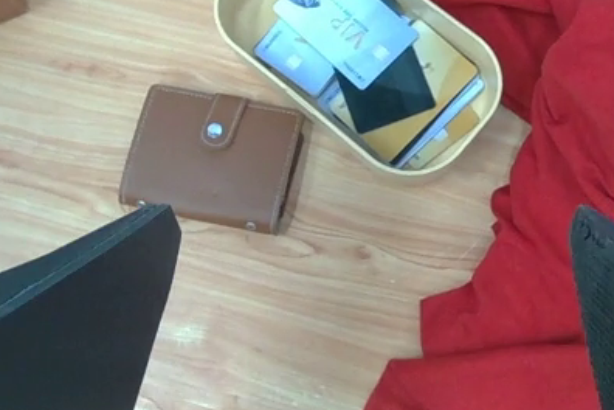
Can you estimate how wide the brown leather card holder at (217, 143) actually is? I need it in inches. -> 4.2 inches
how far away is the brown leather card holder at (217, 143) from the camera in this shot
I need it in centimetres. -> 42.2 centimetres
